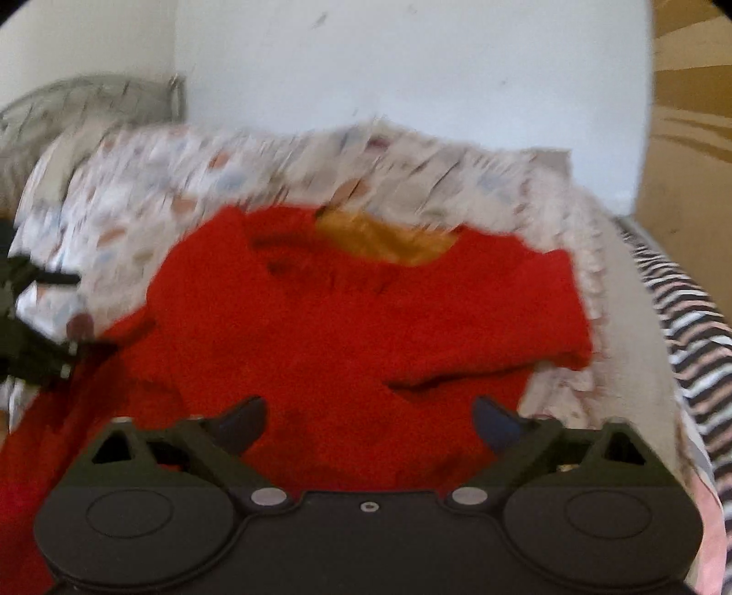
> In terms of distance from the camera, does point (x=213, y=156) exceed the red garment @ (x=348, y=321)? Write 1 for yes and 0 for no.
1
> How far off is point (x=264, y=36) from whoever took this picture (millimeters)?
1154 mm
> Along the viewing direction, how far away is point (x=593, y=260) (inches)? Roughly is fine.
14 in
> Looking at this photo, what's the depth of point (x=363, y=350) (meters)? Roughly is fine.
0.24 m
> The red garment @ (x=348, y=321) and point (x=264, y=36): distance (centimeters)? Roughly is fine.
166 cm
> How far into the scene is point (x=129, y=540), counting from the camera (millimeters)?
36 mm
